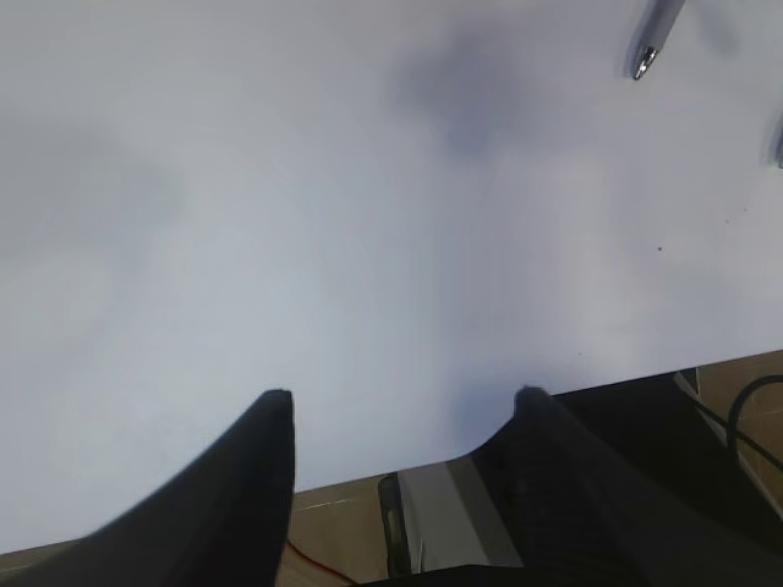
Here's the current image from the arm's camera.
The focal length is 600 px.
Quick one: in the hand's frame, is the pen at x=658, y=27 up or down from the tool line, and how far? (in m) up: 0.079
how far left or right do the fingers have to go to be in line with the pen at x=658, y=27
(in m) right: 0.133
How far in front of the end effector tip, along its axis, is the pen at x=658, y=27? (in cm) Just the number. 23.5
